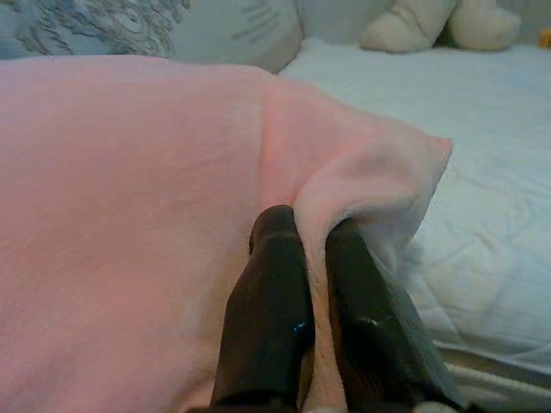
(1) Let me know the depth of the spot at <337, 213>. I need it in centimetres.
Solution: 8.0 cm.
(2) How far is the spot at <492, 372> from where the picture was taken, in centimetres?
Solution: 34.7 cm.
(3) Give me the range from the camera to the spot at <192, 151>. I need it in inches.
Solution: 4.5 in.
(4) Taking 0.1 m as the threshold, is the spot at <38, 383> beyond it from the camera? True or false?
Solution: False.
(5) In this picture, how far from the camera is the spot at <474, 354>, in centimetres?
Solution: 34.6 cm.
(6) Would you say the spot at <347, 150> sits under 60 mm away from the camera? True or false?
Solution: False.
